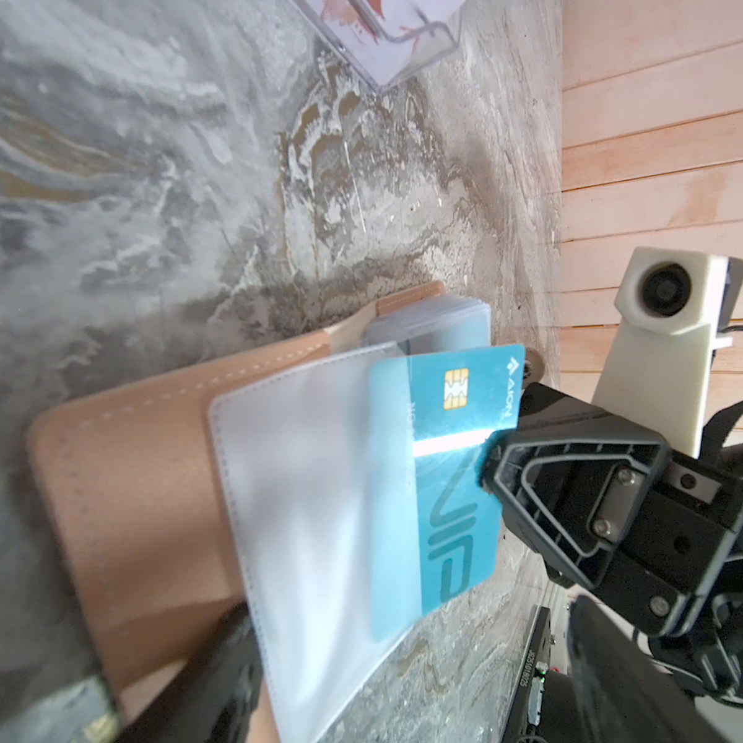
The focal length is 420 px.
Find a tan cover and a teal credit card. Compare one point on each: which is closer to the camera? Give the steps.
Tan cover: pixel (122, 462), depth ≈ 7.0 cm
Teal credit card: pixel (444, 400), depth ≈ 12.0 cm
Compare the depths: 7.0 < 12.0
Closer: tan cover
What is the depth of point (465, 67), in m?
0.23
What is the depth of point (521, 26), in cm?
33.2
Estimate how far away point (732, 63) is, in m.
0.51
